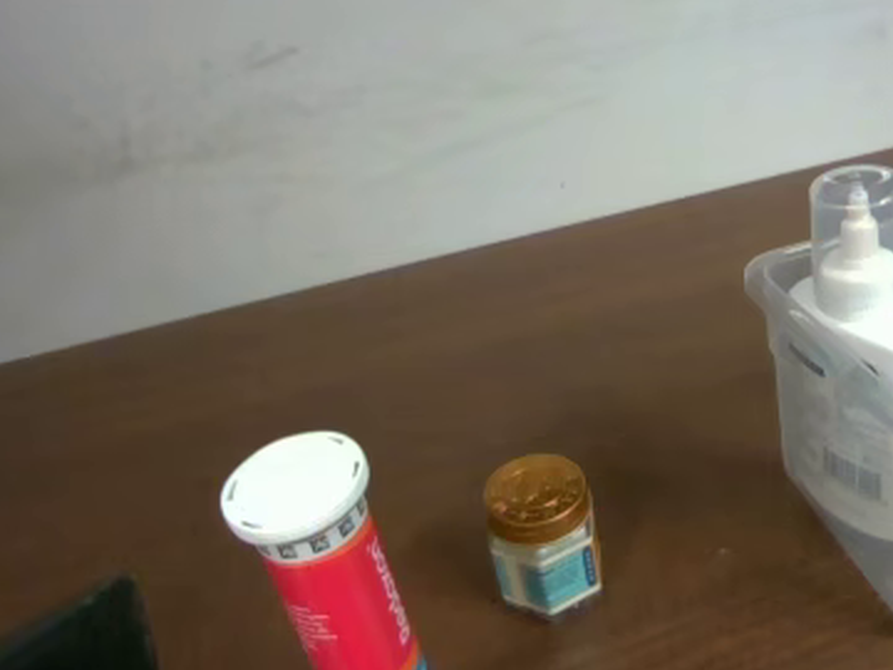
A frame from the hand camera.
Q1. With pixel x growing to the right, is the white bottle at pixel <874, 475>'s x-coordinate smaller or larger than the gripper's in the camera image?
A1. larger

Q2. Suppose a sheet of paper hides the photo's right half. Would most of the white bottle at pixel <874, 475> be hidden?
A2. yes

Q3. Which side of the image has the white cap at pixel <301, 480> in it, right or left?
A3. left

